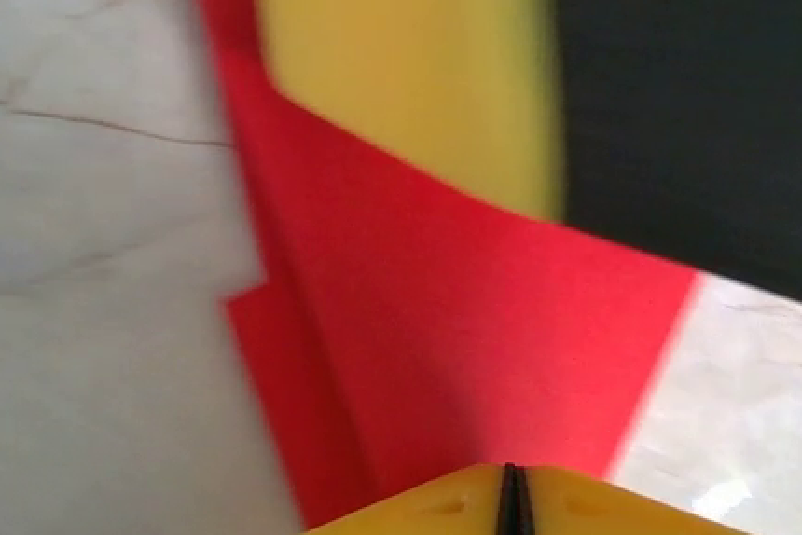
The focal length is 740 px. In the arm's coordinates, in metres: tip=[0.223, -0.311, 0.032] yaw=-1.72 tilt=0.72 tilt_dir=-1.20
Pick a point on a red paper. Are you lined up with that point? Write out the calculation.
Red paper: pixel (465, 317)
Going straight down, the gripper lands at: (460, 467)
Gap right in the picture ~ 0.000 m
Gap up in the picture ~ 0.022 m
Picture right, in the arm's axes = (cos(yaw), sin(yaw)) = (cos(-1.72), sin(-1.72)) = (-0.149, -0.989)
Picture up, in the arm's axes = (-sin(yaw), cos(yaw)) = (0.989, -0.149)
Move = gap right * picture right + gap up * picture up = 0.000 * (-0.149, -0.989) + 0.022 * (0.989, -0.149) = (0.022, -0.003) m
New position = tip + move = (0.223, -0.311) + (0.022, -0.003) = (0.245, -0.314) m
Distance to move = sqrt(0.022**2 + (-0.003)**2) = 0.022 m
Lined up (within 0.02 m)? 0.022 >= 0.02, so no
